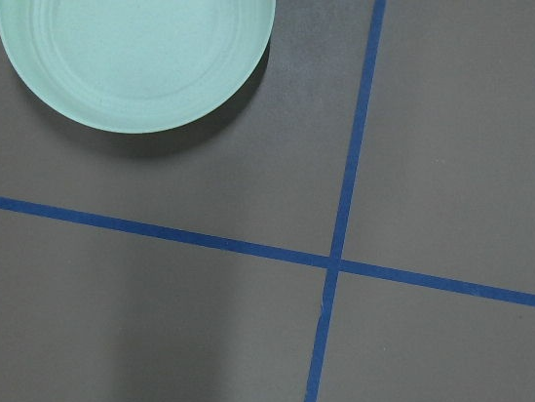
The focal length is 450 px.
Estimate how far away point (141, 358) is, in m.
0.380
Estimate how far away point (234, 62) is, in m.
0.379
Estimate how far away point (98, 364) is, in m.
0.380
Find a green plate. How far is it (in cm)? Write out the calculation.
Position in the image: (121, 65)
Endpoints: (14, 66), (254, 66)
Size in the image = 254 - 14 = 240 px
True size ~ 19.4 cm
Distance = focal length * true size / size in the image = 450 * 19.4 / 240 = 36.4 cm
